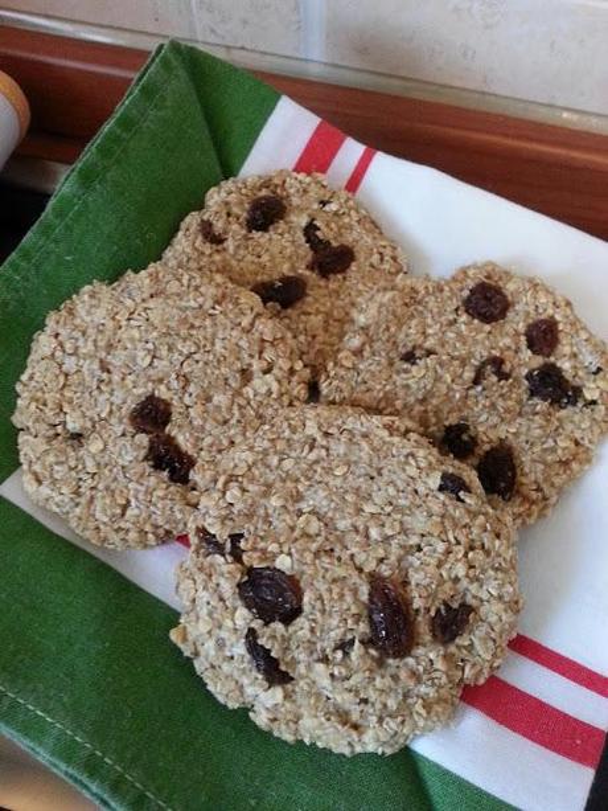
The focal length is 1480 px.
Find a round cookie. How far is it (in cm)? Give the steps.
Position in the image: (344, 581)
Edges: (230, 451), (452, 711)
Apparent size = sqrt((452 - 230)^2 + (711 - 451)^2) = 342 px
Real size ≈ 7.6 cm
Depth = focal length * real size / apparent size = 1480 * 7.6 / 342 = 32.9 cm
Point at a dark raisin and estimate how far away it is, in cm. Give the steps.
Position in the image: (389, 619)
Edges: (380, 577), (398, 656)
Apparent size = sqrt((398 - 380)^2 + (656 - 577)^2) = 81 px
Real size ≈ 1.8 cm
Depth = focal length * real size / apparent size = 1480 * 1.8 / 81 = 32.9 cm
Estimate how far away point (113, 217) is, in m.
0.38
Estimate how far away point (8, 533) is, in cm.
35.1
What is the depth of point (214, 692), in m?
0.34
